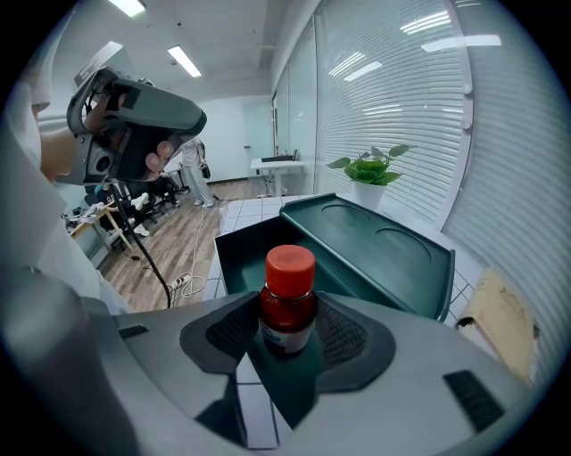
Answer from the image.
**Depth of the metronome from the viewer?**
Not in view

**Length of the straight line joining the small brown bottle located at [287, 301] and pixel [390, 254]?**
5.3 in

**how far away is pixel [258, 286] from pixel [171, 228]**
94.4 in

